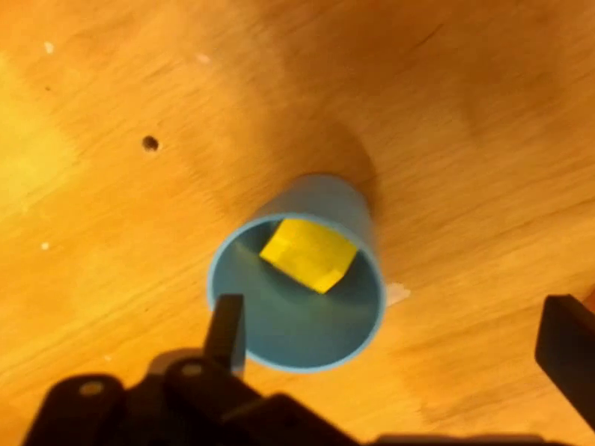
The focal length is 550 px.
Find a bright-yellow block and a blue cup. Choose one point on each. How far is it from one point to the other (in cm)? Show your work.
Bright-yellow block: pixel (310, 255), depth ≈ 25.2 cm
Blue cup: pixel (304, 333), depth ≈ 24.6 cm
Gap in the image plane ≈ 3.5 cm
Depth gap = 25.2 - 24.6 = 0.6 cm
Total distance = sqrt(gap in the image plane^2 + depth gap^2) = sqrt(3.5^2 + 0.6^2) = 3.6 cm
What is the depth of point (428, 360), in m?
0.334
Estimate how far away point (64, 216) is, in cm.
33.1
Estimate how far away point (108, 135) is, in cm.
30.0
